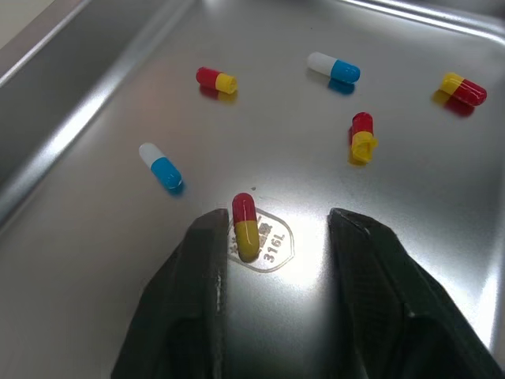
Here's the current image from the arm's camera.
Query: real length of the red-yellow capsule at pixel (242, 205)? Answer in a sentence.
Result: The longest side of the red-yellow capsule at pixel (242, 205) is approximately 0.023 m.
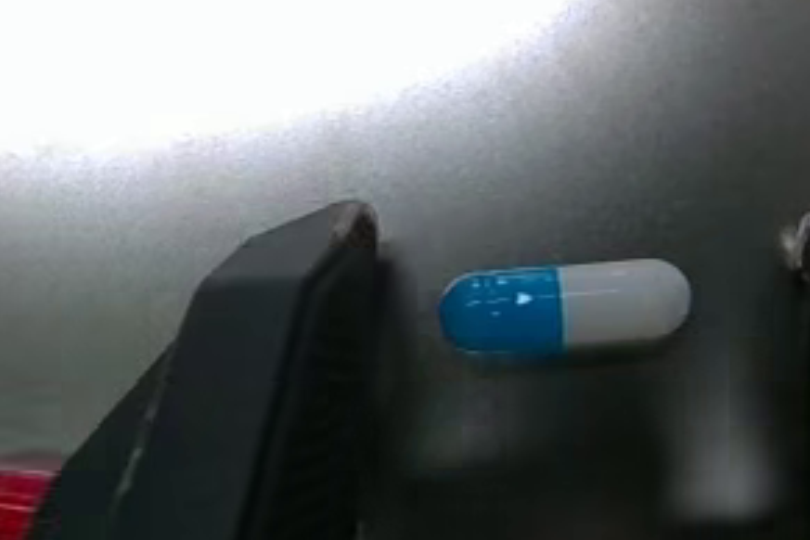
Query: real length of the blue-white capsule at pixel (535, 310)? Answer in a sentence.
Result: The longest side of the blue-white capsule at pixel (535, 310) is approximately 0.023 m.
